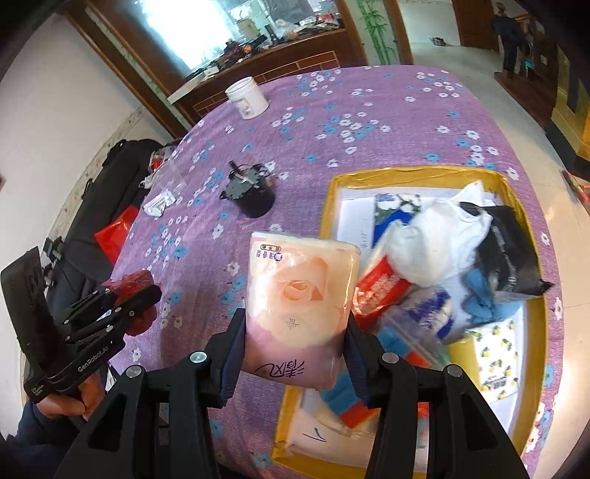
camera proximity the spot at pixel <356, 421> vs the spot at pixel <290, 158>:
the spot at pixel <356, 421>
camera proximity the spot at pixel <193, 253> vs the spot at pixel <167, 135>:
the spot at pixel <193, 253>
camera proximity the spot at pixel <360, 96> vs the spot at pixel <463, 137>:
the spot at pixel <463, 137>
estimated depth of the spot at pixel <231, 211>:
37.5 cm
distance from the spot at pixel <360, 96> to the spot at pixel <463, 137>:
25.9 cm
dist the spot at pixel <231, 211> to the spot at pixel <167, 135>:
177.3 cm
